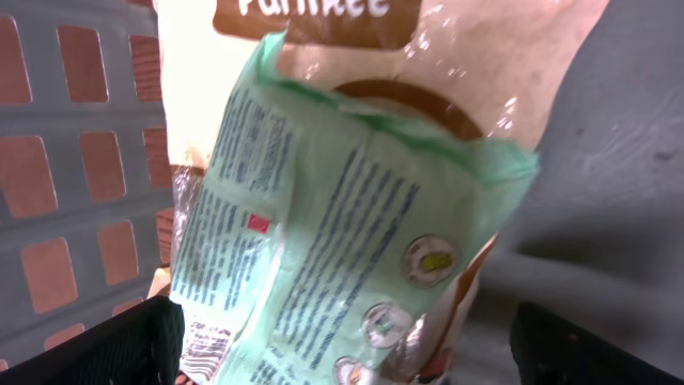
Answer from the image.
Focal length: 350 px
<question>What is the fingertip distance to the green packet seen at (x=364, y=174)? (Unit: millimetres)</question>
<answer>~42 millimetres</answer>
